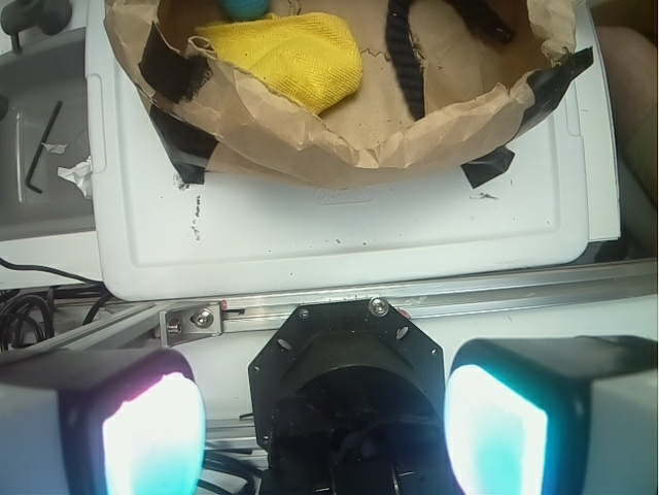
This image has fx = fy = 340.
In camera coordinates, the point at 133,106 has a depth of 27.0 cm.
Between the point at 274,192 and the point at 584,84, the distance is 28.1 cm.
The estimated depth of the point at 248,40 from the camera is 23.5 cm.
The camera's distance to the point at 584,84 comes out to 26.6 cm.
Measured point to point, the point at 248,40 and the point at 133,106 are 11.2 cm apart.
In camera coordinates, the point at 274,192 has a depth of 27.3 cm.
